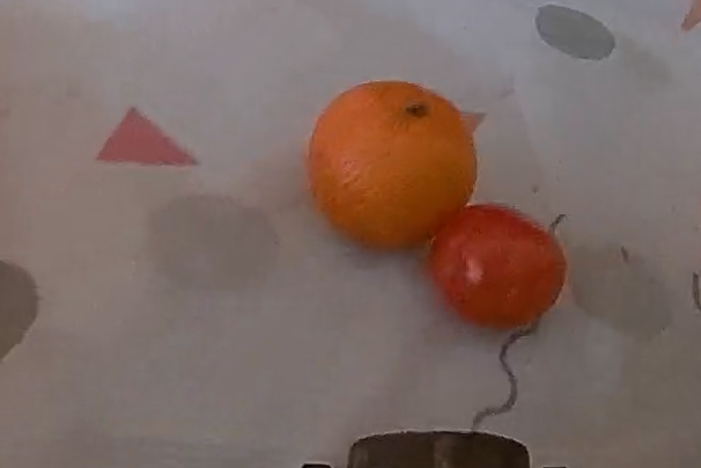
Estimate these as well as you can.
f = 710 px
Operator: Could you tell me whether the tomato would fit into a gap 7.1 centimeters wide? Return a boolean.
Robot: True
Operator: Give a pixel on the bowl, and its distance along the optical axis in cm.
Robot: No bowl in this image.
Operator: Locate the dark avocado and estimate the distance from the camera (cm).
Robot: Dark avocado not visible.
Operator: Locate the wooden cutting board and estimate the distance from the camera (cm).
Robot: Not in view.
